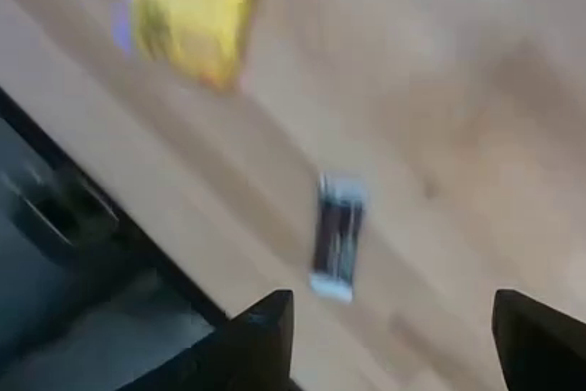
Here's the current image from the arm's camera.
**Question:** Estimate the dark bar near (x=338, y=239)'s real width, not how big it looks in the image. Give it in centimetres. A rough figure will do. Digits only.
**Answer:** 3

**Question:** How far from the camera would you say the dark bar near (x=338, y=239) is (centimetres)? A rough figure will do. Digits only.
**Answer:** 30

